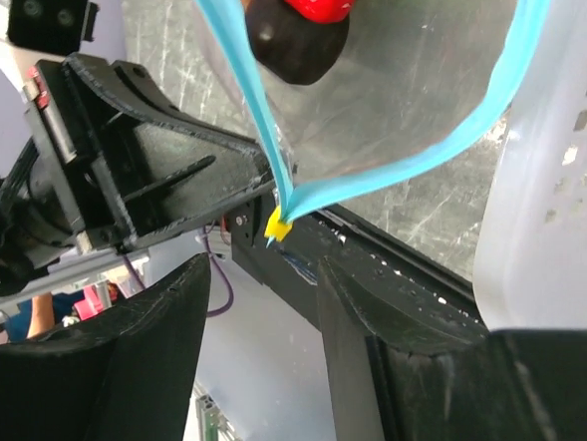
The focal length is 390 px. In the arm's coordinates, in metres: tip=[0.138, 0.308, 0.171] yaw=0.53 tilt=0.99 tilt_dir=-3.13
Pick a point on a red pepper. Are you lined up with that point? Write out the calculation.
Red pepper: at (324, 0)
Going straight down, the gripper lands at: (478, 176)
Error right in the image: about -0.061 m
Error up in the image: about 0.094 m
Image right, in the arm's axes = (cos(yaw), sin(yaw)) = (cos(0.53), sin(0.53)) = (0.863, 0.506)
Image up, in the arm's axes = (-sin(yaw), cos(yaw)) = (-0.506, 0.863)
Move = error right * image right + error up * image up = -0.061 * (0.863, 0.506) + 0.094 * (-0.506, 0.863) = (-0.100, 0.050) m
Goal = tip + move = (0.138, 0.308) + (-0.100, 0.050) = (0.038, 0.358) m
Length of the move = sqrt((-0.100)^2 + 0.050^2) = 0.112 m
Lined up (within 0.02 m)? 0.112 >= 0.02, so no
